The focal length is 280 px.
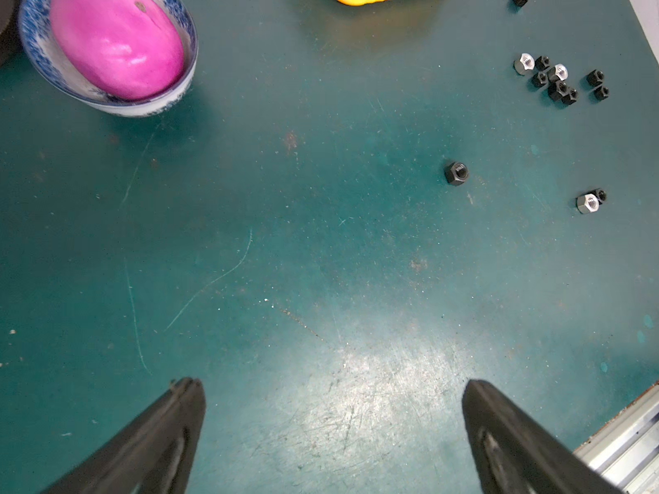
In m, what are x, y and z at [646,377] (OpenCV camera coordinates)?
(0.423, 0.163, 0.367)

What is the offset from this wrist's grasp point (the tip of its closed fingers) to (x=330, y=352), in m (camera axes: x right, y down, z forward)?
(-0.001, 0.047, 0.174)

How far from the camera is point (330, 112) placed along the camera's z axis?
0.306 meters

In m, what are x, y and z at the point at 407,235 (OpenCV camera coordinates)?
(0.087, -0.013, 0.308)

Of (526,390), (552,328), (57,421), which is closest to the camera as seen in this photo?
(57,421)

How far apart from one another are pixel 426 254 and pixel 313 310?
0.460 feet

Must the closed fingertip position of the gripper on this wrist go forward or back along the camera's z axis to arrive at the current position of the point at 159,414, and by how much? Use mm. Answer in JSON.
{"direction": "back", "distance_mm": 18}

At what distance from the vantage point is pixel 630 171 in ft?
1.378

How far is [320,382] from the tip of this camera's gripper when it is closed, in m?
0.183

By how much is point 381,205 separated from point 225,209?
6.35 inches

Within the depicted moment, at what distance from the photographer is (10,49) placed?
0.759 feet

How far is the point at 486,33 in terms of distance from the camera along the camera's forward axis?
1.262 ft

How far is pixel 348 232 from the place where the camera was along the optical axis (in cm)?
29.2

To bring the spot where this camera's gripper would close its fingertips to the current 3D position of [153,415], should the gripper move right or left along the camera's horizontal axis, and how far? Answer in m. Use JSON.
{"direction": "left", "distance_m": 0.050}

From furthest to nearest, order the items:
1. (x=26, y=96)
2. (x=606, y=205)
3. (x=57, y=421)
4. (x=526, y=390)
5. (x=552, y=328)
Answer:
(x=606, y=205) > (x=552, y=328) > (x=526, y=390) > (x=26, y=96) > (x=57, y=421)

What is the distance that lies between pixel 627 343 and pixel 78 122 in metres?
0.671

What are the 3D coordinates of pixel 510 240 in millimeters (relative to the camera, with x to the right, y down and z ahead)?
(228, -8, 344)

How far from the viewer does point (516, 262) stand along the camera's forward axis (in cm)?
34.0

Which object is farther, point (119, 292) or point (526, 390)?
point (526, 390)

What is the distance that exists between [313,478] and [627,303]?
461mm

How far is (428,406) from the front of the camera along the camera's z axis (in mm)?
287

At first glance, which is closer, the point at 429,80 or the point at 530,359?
the point at 530,359

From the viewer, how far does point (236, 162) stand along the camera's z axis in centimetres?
27.3

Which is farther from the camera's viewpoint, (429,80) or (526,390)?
(429,80)

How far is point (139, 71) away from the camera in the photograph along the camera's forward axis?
204mm

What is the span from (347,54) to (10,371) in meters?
0.411

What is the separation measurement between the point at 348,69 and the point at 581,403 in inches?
18.45
